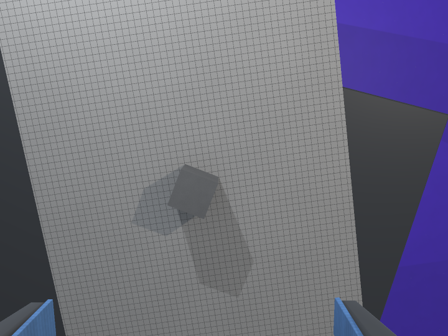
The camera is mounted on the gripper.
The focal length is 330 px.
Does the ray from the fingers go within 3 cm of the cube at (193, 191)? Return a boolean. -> False
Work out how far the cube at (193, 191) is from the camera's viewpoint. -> 38.6 cm.
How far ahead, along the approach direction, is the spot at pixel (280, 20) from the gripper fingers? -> 34.5 cm.
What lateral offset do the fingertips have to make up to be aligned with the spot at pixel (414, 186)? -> 25.9 cm to the right.
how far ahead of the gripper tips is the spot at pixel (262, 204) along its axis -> 34.3 cm.
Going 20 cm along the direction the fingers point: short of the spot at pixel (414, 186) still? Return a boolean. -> True
